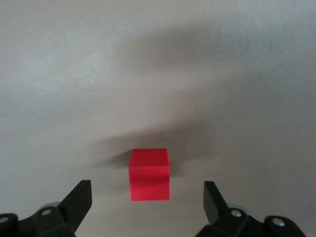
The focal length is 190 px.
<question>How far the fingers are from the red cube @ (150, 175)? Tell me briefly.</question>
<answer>The straight-line distance between the gripper tips and the red cube @ (150, 175) is 1.9 centimetres.</answer>
